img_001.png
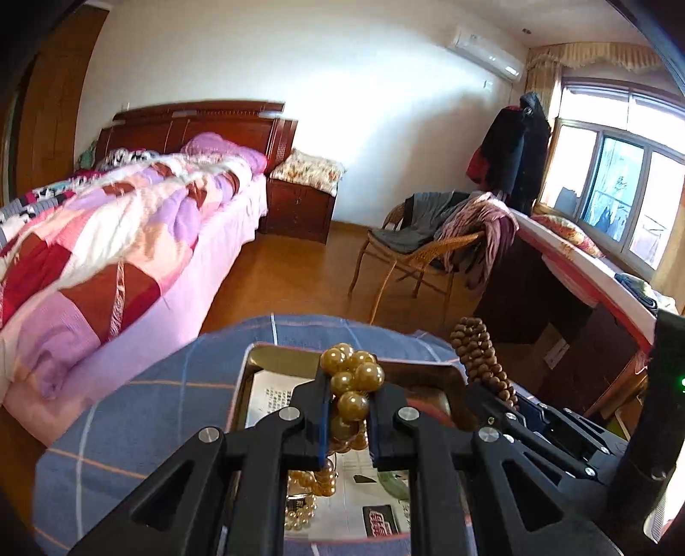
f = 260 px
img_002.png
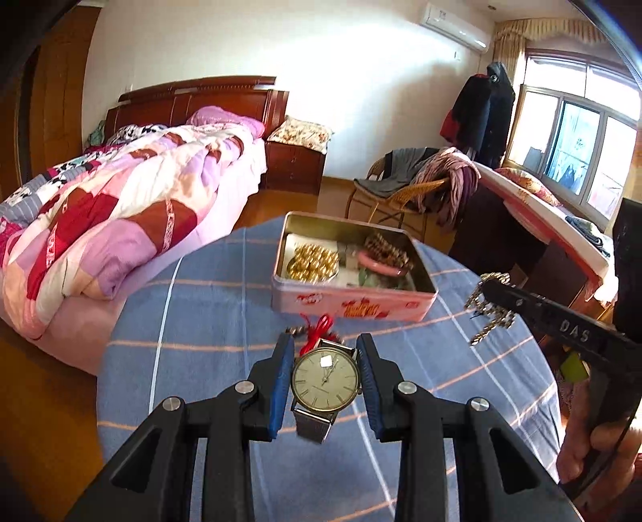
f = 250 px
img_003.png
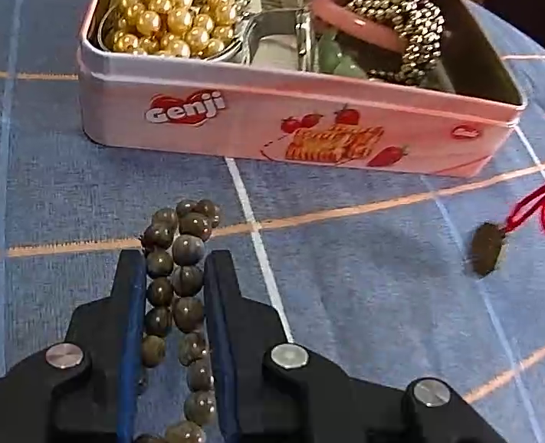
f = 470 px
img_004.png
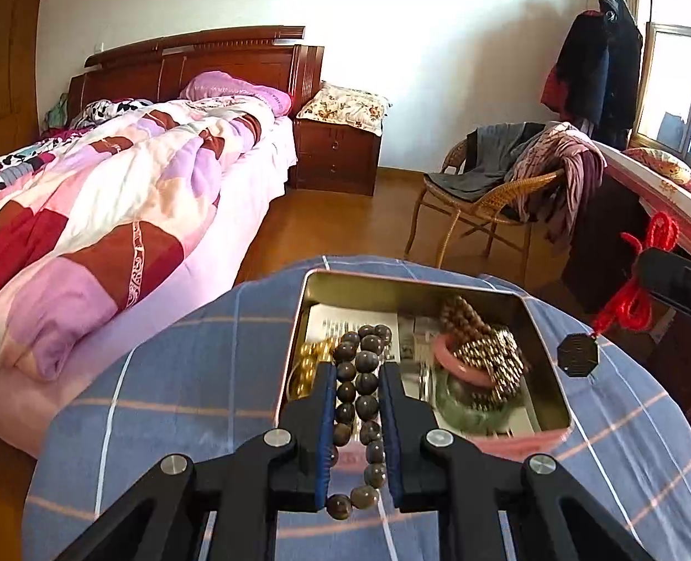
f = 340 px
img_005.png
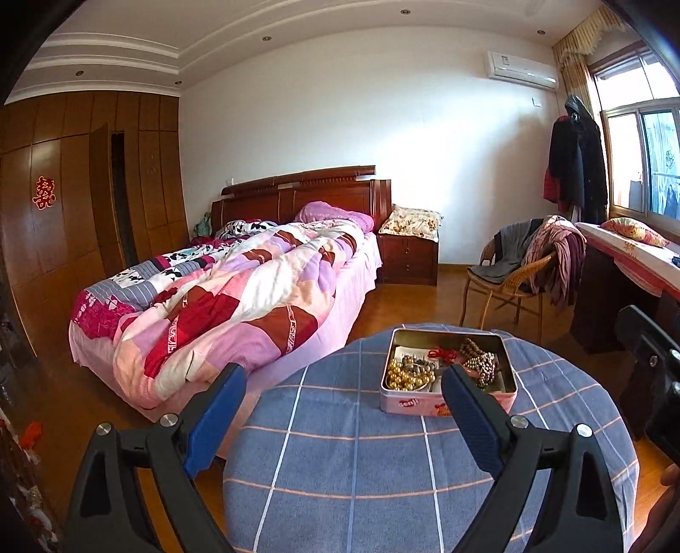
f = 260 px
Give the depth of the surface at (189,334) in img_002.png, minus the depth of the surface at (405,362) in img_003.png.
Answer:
6.0cm.
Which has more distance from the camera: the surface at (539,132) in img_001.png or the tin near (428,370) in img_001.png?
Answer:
The surface at (539,132) in img_001.png.
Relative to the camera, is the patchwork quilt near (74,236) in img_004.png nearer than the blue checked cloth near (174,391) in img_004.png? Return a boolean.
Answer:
False
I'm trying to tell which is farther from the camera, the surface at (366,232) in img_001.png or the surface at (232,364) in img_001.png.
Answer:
The surface at (366,232) in img_001.png.
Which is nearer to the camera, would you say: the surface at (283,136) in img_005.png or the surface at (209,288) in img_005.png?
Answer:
The surface at (209,288) in img_005.png.
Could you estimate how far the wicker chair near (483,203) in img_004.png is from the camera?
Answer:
About 103.7cm.
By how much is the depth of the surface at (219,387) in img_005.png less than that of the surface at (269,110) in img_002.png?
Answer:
168.0cm.
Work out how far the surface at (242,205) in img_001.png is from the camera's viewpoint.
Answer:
About 124.6cm.
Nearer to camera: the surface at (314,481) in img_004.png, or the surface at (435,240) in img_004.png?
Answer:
The surface at (314,481) in img_004.png.
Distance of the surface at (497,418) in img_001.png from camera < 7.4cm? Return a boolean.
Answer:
False
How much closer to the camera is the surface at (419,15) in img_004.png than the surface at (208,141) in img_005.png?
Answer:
86.4cm.
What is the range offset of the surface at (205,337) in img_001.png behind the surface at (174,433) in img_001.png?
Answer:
About 10.7cm.
